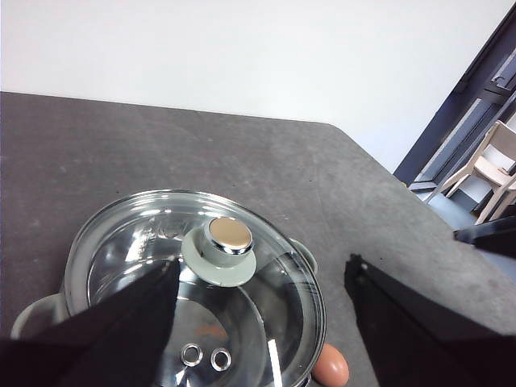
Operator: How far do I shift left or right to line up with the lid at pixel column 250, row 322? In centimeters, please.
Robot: left 1.5 cm
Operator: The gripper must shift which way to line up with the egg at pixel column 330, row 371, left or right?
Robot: right
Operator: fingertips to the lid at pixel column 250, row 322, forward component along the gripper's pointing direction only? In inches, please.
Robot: roughly 8.3 in
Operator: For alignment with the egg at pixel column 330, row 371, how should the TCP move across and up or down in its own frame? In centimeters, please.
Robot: right 7.9 cm; down 27.5 cm
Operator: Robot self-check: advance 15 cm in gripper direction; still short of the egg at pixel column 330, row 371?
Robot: yes
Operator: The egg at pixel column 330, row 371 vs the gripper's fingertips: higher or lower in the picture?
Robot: lower
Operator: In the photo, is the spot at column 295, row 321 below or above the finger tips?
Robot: below
